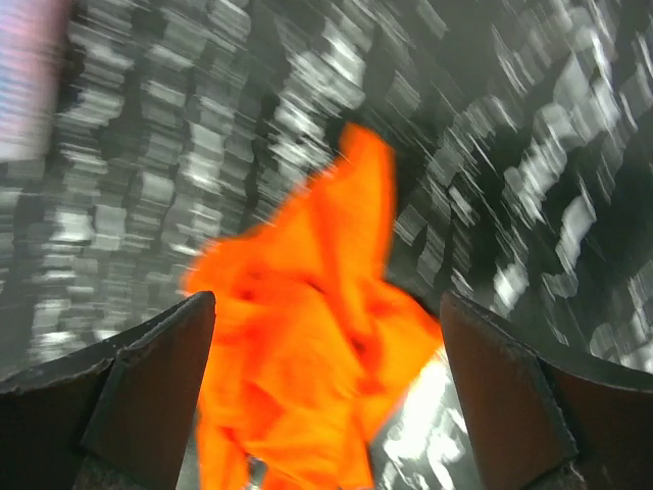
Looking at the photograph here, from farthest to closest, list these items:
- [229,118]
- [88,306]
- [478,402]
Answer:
[88,306]
[229,118]
[478,402]

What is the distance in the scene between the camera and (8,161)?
0.482 m

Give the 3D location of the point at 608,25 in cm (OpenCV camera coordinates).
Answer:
(21.2, -17.1, 30.2)

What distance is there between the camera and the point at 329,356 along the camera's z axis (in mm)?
327

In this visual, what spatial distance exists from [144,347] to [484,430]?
0.301ft

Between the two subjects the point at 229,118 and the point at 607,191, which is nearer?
the point at 607,191

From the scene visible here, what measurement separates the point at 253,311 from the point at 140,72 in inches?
11.32

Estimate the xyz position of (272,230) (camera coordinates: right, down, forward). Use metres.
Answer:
(-0.050, -0.017, 0.348)

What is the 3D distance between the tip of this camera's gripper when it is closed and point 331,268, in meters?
0.186

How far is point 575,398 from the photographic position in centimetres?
6.8

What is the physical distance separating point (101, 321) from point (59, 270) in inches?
3.27

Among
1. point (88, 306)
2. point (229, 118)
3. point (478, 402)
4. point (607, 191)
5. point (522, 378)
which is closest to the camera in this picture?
point (522, 378)

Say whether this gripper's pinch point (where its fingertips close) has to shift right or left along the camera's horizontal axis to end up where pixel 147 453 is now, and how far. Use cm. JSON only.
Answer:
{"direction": "left", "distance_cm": 4.2}

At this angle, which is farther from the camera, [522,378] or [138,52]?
[138,52]

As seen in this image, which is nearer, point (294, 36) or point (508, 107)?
point (508, 107)

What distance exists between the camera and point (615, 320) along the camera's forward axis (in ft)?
1.028

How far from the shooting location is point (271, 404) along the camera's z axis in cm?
33.8

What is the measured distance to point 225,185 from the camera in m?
0.402

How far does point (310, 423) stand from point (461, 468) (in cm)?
14.4

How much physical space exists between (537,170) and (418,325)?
0.158 meters

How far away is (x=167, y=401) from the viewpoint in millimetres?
106

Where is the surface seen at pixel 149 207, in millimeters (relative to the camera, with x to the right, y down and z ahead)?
(-195, -45, 429)

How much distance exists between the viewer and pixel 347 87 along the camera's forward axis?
361 millimetres

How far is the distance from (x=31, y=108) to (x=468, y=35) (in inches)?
19.20

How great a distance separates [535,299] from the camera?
32.9cm

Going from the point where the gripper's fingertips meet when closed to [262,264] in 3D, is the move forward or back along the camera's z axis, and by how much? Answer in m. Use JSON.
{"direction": "forward", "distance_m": 0.193}

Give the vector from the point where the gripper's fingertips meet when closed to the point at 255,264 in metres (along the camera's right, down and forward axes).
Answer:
(-0.063, -0.006, 0.195)
